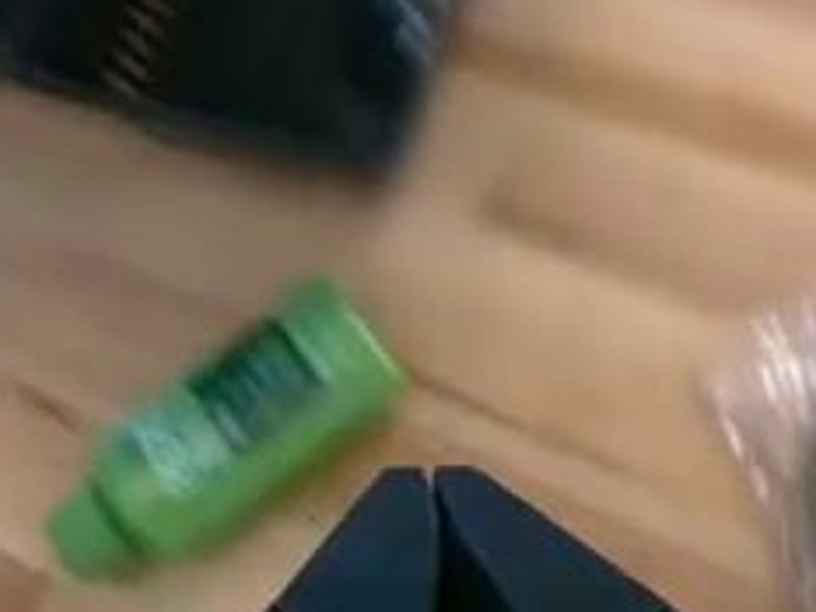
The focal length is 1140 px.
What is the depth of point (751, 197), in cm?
29.7
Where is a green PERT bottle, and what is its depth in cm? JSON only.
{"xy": [257, 417], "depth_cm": 28.2}
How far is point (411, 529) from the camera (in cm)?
8.8
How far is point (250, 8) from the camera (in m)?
0.35
